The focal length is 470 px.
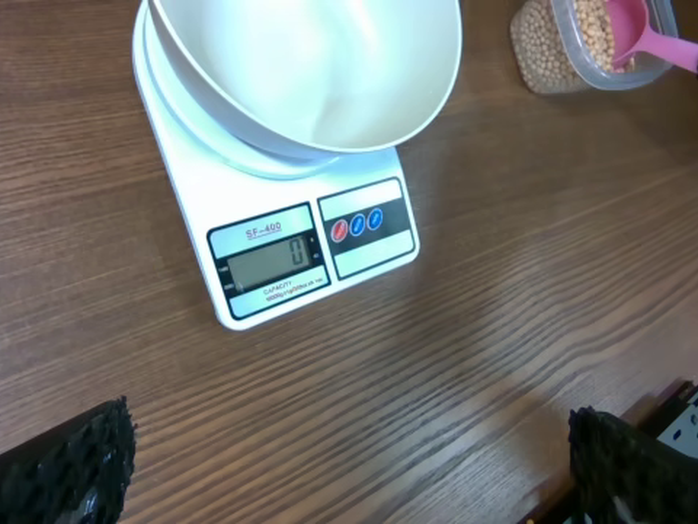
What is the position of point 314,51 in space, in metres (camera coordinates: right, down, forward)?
(-0.020, -0.126, 0.283)

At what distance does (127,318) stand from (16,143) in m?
0.106

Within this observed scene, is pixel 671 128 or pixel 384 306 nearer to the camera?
pixel 384 306

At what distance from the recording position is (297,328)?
1.011 ft

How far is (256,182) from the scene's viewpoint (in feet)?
0.917

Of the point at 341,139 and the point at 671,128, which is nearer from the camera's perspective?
the point at 341,139

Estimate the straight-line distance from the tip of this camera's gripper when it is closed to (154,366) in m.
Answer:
0.205

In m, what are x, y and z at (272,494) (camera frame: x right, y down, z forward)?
(-0.047, 0.143, 0.290)

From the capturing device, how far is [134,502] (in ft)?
0.837

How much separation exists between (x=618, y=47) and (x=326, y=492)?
422mm

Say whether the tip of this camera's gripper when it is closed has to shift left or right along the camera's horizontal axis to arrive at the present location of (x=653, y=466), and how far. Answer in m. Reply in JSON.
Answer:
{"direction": "right", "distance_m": 0.046}

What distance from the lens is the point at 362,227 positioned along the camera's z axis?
31.6cm

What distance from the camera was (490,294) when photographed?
389mm

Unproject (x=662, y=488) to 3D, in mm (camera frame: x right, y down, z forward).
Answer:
(48, 34, 70)

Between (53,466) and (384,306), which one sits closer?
(53,466)

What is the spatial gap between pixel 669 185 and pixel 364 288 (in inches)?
16.93

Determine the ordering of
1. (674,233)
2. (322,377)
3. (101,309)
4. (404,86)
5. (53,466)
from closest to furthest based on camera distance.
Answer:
1. (53,466)
2. (101,309)
3. (404,86)
4. (322,377)
5. (674,233)

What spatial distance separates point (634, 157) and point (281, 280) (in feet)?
1.433

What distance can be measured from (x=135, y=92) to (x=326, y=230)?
0.137 m

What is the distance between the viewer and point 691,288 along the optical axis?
1.765ft

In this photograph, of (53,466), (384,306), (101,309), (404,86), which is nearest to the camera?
(53,466)

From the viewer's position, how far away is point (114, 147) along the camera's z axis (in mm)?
268

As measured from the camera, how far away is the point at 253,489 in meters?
0.285

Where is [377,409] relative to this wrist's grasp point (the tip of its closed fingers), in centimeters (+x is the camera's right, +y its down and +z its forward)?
(1.8, 6.9, 23.5)

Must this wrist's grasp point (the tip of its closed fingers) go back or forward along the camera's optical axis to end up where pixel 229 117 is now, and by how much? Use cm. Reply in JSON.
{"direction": "forward", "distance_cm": 11.7}

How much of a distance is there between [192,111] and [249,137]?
4.5 centimetres

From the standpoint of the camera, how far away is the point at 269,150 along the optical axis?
0.239m
